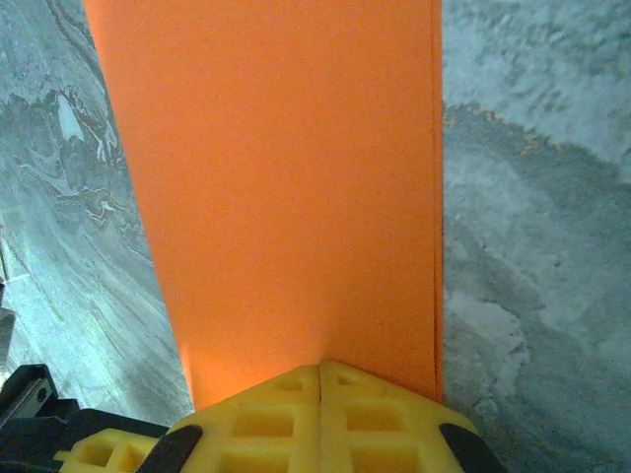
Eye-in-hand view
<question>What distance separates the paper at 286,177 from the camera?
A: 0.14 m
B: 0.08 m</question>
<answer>B: 0.08 m</answer>
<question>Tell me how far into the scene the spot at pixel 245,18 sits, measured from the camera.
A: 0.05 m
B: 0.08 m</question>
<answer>B: 0.08 m</answer>
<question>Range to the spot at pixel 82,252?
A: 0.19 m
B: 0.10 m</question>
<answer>A: 0.19 m</answer>
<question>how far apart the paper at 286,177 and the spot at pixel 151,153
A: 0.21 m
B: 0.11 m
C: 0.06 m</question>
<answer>C: 0.06 m</answer>
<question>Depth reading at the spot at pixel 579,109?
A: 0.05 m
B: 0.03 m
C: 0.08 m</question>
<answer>A: 0.05 m</answer>
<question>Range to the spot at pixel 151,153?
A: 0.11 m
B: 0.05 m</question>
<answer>A: 0.11 m</answer>
